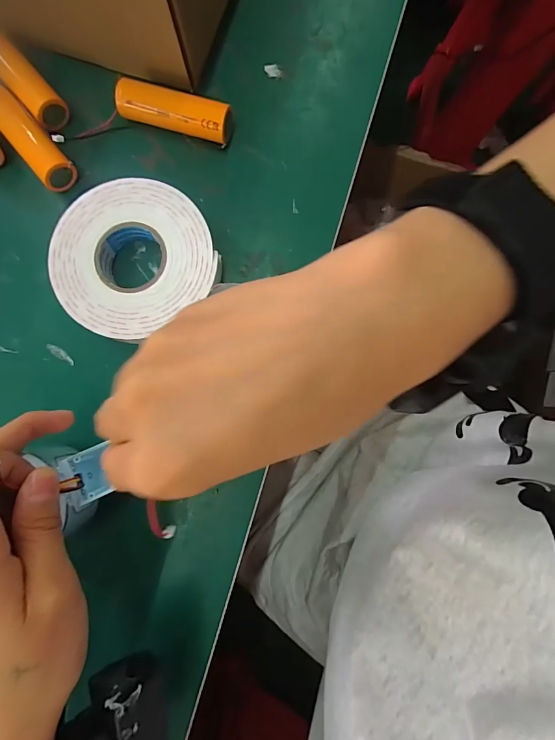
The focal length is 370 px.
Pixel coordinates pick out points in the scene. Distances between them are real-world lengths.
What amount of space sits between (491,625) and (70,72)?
1.269ft

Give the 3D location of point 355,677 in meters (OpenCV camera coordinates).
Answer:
(0.035, 0.141, 0.175)

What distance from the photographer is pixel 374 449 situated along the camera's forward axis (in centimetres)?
35.2

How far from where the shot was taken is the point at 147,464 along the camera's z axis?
0.096m

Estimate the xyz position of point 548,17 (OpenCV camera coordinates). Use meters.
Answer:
(0.379, -0.496, 0.524)

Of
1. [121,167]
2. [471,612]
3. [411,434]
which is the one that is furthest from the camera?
[411,434]

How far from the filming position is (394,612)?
18.2cm

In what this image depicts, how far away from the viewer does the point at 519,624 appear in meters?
0.146

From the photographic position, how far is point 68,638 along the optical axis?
0.149 metres

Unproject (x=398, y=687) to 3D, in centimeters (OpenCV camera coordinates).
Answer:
(5.3, 13.9, 16.8)

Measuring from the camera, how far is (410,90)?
980 mm

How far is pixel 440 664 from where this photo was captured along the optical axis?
16.7 centimetres

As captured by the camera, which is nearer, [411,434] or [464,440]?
[464,440]

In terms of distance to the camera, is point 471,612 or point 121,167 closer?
point 471,612

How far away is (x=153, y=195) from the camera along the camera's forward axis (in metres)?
0.224

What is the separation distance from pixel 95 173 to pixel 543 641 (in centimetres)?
33.2

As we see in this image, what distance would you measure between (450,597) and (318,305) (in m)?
0.148

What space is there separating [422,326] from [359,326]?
0.018 m

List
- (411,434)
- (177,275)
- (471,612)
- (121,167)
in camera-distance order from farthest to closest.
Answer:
(411,434) → (121,167) → (177,275) → (471,612)

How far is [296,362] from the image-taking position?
10.0 cm

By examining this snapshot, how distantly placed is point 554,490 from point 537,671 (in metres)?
0.067

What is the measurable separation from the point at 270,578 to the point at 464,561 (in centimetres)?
26.1
